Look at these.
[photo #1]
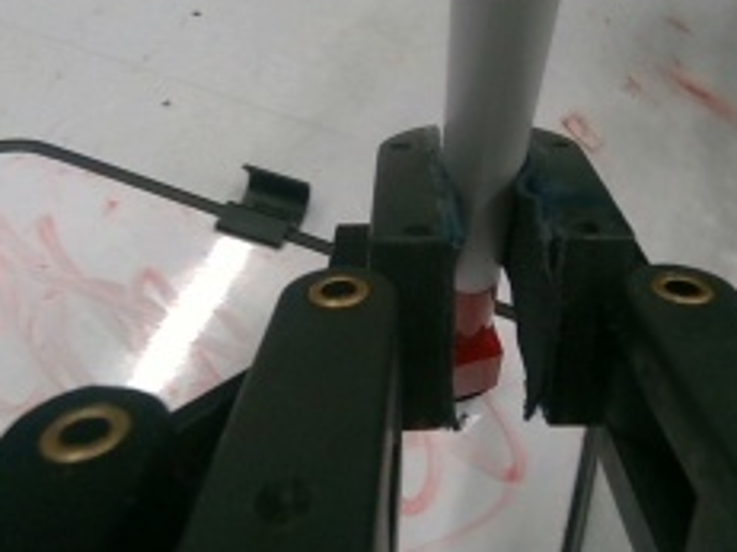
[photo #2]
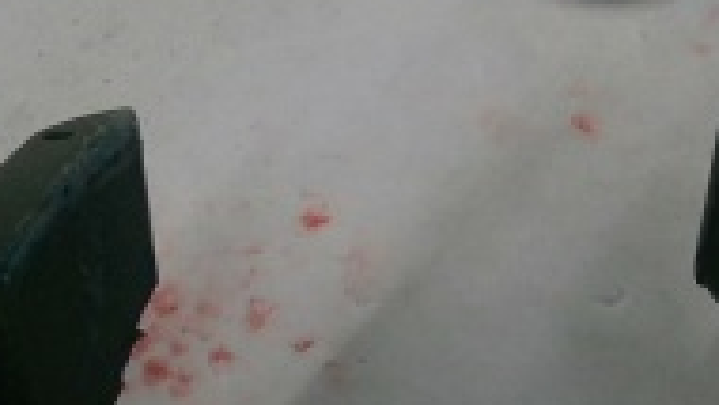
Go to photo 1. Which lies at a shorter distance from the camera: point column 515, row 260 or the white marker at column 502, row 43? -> The white marker at column 502, row 43.
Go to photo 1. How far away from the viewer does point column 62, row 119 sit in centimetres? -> Approx. 18 cm.
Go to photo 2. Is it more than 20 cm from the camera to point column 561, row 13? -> Nope.
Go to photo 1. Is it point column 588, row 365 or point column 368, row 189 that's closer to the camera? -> Point column 588, row 365.
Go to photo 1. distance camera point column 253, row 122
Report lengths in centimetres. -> Approx. 19 cm.
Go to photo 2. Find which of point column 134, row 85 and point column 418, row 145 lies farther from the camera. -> Point column 134, row 85.
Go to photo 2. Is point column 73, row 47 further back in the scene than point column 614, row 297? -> Yep.
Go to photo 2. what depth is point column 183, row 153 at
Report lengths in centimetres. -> Approx. 15 cm.
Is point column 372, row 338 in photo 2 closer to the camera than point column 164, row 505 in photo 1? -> Nope.
